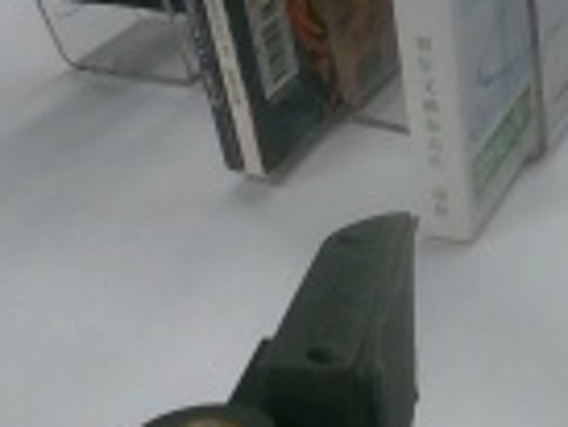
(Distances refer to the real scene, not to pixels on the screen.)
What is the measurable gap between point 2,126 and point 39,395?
166 mm

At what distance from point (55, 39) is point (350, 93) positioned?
0.16 meters

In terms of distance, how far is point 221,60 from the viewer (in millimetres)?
293

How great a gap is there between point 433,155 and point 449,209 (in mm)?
20

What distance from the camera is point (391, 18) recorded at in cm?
35.2

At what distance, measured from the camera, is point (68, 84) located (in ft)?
1.39

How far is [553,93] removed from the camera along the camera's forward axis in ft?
0.96

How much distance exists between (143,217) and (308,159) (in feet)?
0.20

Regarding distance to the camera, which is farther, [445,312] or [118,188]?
[118,188]

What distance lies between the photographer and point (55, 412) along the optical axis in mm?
268

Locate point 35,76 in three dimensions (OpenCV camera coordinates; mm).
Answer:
(-108, -61, 439)

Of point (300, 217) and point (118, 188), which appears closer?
point (300, 217)

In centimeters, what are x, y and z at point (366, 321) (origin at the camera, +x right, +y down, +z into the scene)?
(0.8, 1.0, 8.1)

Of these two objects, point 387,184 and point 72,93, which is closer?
point 387,184

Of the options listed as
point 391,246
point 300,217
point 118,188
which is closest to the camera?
point 391,246

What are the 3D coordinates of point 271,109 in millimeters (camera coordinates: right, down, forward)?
(-3, -35, 310)

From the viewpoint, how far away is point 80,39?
0.44 meters

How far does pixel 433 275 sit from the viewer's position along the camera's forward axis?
27.2 cm

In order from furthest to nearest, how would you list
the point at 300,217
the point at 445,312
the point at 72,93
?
the point at 72,93 → the point at 300,217 → the point at 445,312

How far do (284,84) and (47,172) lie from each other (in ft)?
0.36

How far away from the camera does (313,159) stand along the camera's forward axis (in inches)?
13.15

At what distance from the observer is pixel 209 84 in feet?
0.99

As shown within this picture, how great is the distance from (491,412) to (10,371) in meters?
0.14
